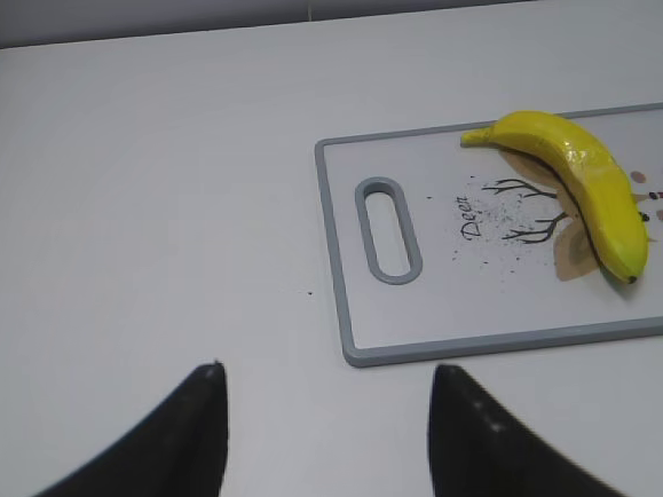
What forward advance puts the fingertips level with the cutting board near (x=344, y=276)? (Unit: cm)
Approx. 28.7 cm.

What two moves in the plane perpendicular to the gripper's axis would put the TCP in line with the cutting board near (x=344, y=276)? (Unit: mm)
The alignment correction needed for the cutting board near (x=344, y=276) in the tool frame is 15 mm right and 87 mm down.

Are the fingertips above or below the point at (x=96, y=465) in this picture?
The fingertips appear above the point at (x=96, y=465) in the picture.

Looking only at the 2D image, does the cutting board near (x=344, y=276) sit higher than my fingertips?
Yes.

